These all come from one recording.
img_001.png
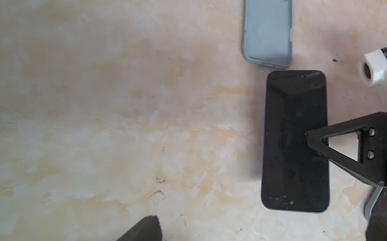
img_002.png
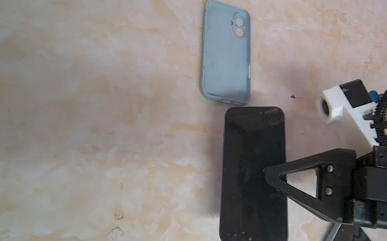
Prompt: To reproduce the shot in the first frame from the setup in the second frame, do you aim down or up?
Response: down

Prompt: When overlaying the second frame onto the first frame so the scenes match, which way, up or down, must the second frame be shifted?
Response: up

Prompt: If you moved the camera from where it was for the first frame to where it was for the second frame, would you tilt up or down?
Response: up

